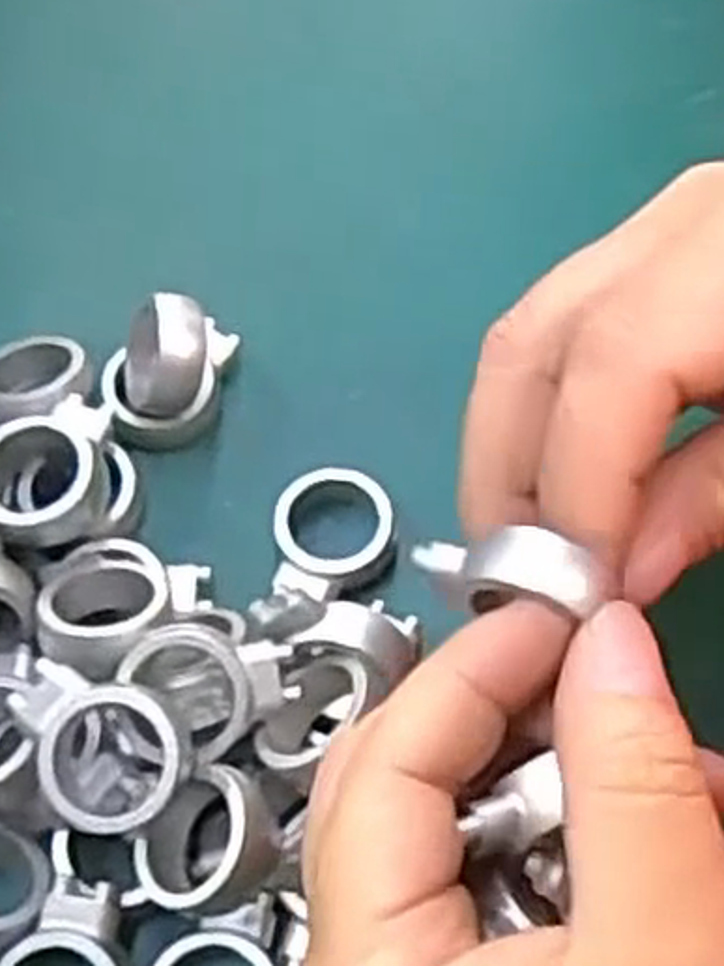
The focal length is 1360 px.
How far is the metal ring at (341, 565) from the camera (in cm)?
29.5
